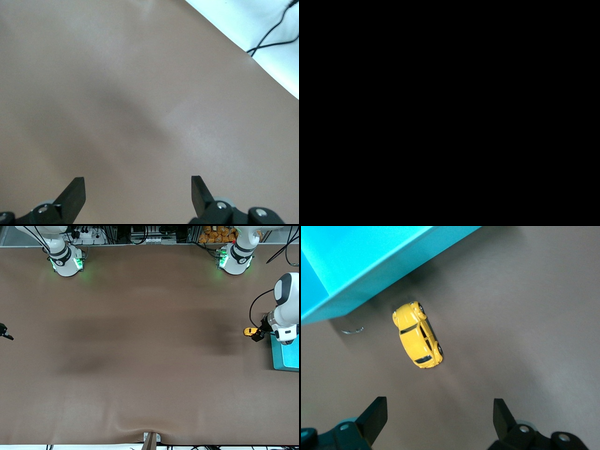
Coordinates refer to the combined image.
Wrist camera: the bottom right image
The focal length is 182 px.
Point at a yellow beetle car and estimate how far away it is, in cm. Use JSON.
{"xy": [417, 335], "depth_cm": 25.7}
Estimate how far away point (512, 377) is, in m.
0.285
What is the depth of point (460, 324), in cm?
28.1
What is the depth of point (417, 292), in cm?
28.1
